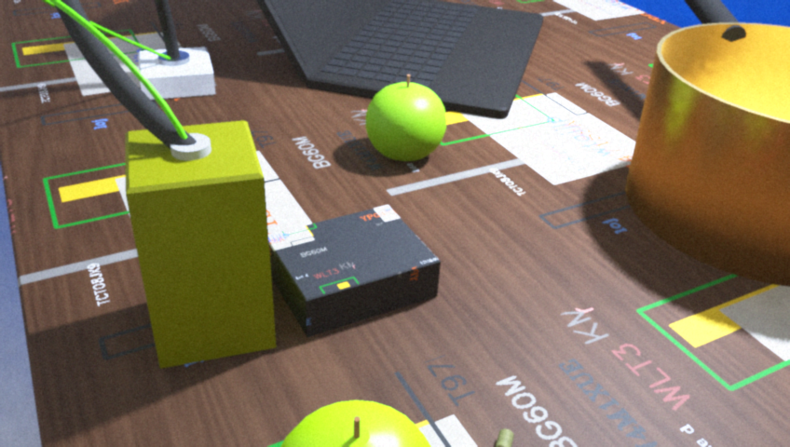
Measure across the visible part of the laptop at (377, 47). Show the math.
Actual span ≈ 26.1 cm
Opposite edges: (276, 34), (526, 67)
Span in the image = sqrt((526 - 276)^2 + (67 - 34)^2) = 252 px
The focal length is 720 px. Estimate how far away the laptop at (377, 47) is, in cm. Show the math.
Distance from the camera = focal length * actual span / span in the image = 720 * 26.1 / 252 = 74.6 cm
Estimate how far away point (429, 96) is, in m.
0.572
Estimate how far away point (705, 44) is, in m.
0.578
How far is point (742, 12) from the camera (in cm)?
283.2
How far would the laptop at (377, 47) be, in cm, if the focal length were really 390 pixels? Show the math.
Distance from the camera = focal length * actual span / span in the image = 390 * 26.1 / 252 = 40.4 cm
